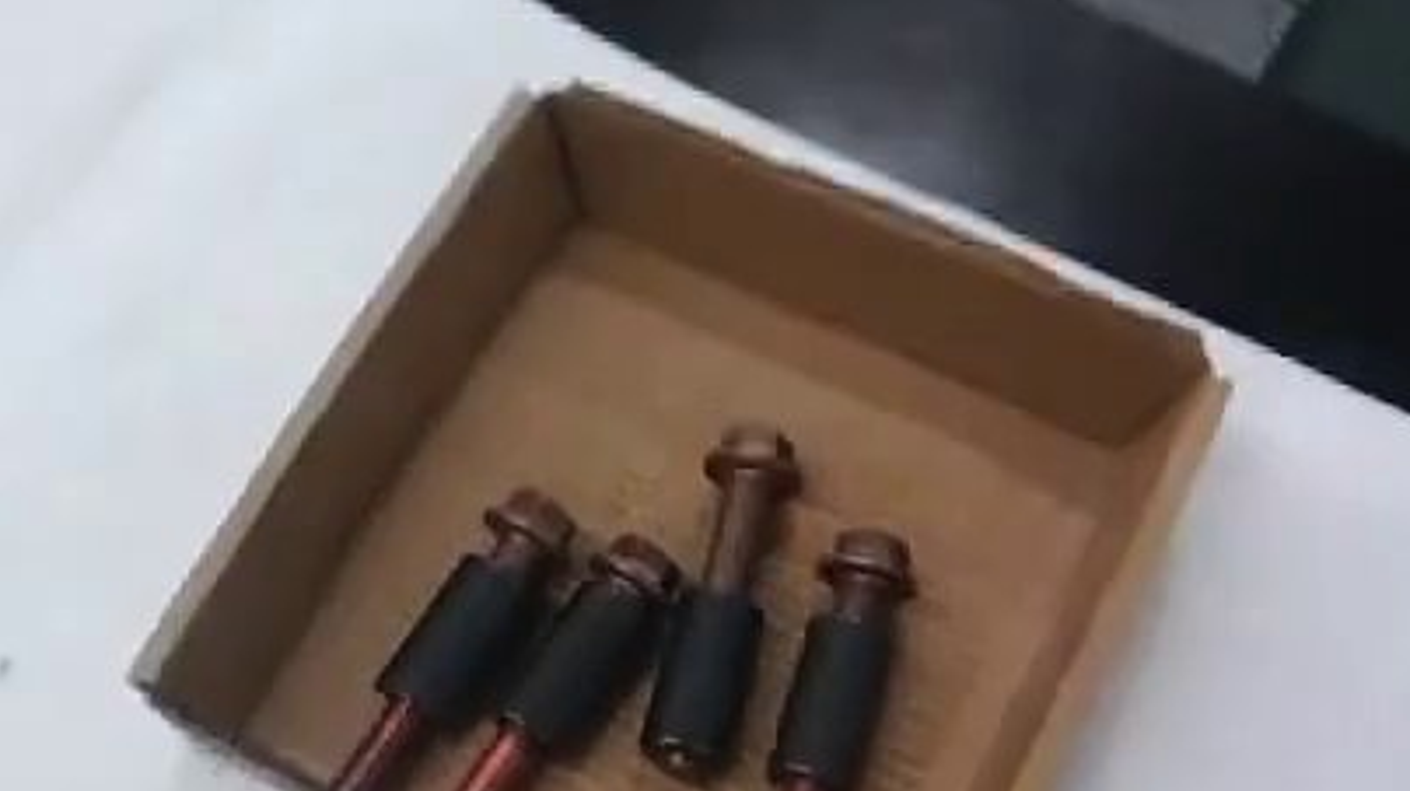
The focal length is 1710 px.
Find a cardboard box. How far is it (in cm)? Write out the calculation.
Pixel: (313, 498)
Opposite edges: (338, 354), (1071, 741)
Apparent span = sqrt((1071 - 338)**2 + (741 - 354)**2) = 829 px
Actual span ~ 15.8 cm
Depth = focal length * actual span / apparent span = 1710 * 15.8 / 829 = 32.6 cm
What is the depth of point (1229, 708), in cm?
34.8
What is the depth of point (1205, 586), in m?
0.358
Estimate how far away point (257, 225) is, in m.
0.400
